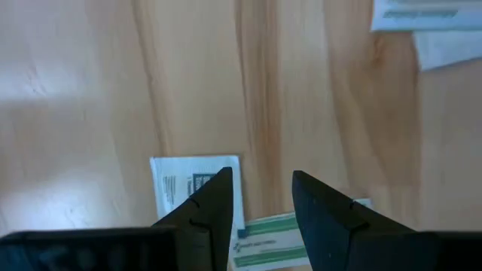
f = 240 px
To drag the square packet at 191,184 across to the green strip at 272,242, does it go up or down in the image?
down

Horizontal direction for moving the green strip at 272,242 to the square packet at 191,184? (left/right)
left

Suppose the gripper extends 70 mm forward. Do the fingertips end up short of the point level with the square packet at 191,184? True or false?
false

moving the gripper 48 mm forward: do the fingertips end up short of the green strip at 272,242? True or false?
false

